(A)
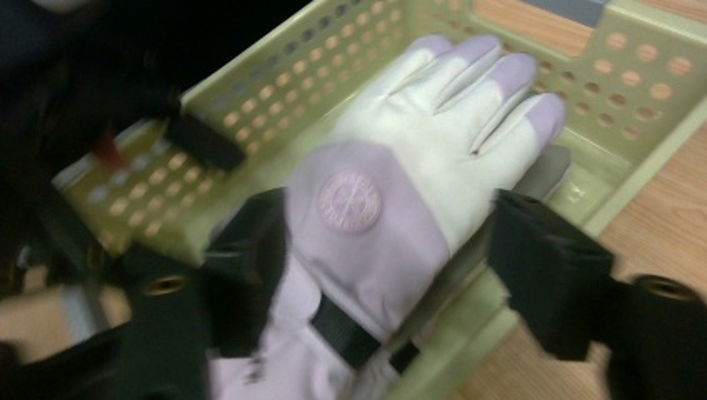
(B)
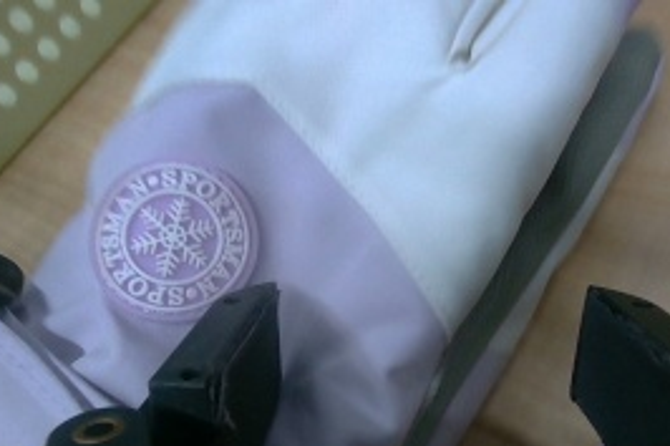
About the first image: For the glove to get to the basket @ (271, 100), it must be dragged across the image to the left.
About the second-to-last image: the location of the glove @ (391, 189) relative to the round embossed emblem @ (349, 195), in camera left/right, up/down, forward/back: 1.9 cm right, 0.3 cm up and 0.3 cm forward
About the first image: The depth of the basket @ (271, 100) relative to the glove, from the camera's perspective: farther.
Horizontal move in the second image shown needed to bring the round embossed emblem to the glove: right.
